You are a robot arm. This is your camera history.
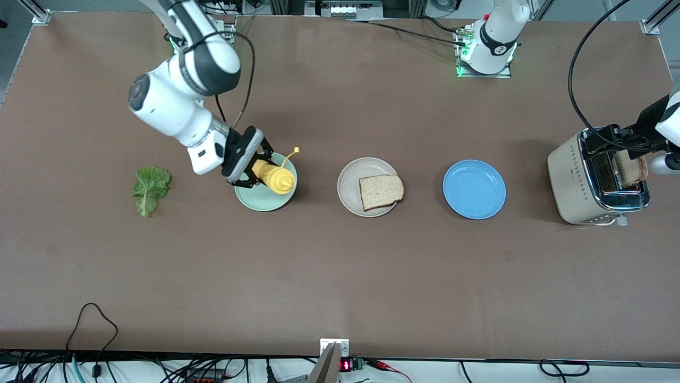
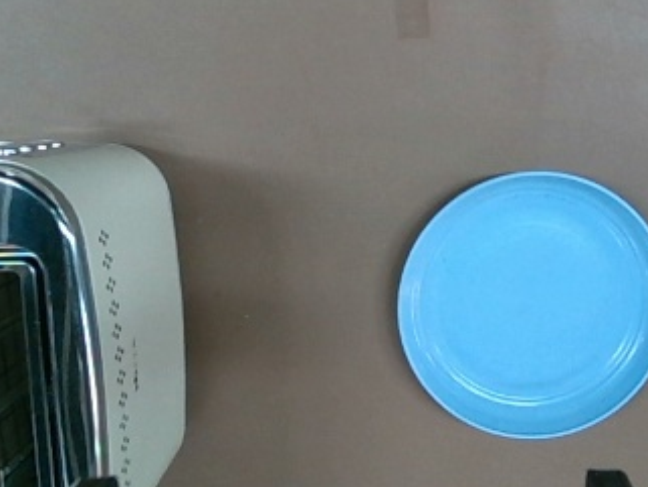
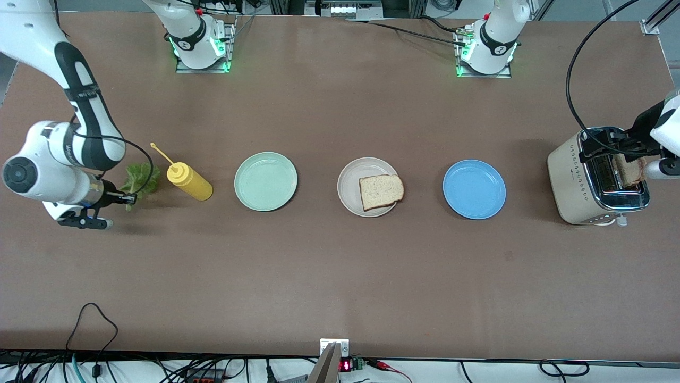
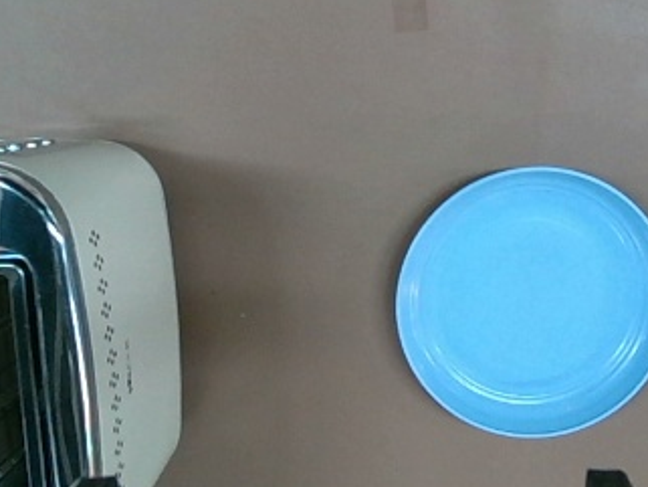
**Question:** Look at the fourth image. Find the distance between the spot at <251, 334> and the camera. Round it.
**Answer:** 0.59 m

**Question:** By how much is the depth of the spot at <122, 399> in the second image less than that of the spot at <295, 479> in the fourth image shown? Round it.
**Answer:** 0.16 m

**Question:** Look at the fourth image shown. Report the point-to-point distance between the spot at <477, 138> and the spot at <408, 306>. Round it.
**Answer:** 0.13 m

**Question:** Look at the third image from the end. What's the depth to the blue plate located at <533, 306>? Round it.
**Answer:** 0.57 m

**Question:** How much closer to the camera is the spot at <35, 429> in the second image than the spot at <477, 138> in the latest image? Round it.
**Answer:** 0.12 m

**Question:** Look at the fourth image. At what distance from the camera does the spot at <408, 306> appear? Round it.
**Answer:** 0.56 m

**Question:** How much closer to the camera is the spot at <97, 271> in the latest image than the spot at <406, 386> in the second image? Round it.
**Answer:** 0.17 m

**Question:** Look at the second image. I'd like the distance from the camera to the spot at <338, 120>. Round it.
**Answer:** 0.56 m

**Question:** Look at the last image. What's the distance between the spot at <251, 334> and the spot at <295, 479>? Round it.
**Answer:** 0.12 m

